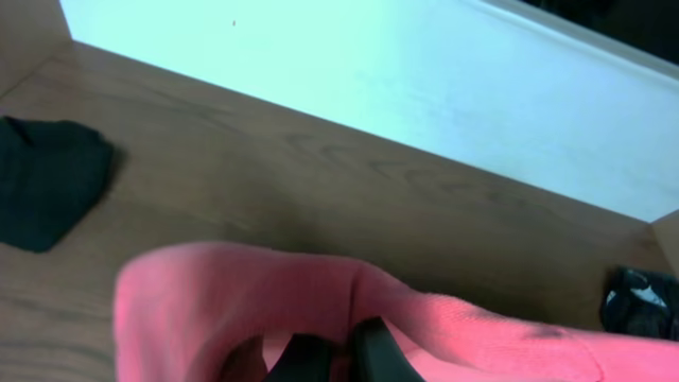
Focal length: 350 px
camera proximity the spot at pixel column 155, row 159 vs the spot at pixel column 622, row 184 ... the spot at pixel column 155, row 159
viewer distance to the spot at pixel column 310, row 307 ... 0.080 metres
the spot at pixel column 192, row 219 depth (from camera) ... 0.610 metres
